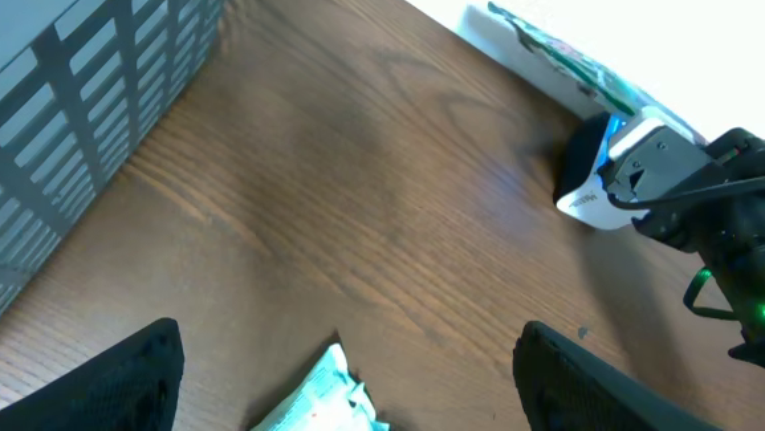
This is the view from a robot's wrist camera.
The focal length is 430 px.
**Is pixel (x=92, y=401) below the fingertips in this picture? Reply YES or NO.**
YES.

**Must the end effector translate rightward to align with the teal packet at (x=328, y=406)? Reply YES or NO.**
NO.

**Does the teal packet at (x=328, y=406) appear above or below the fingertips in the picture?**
Below.

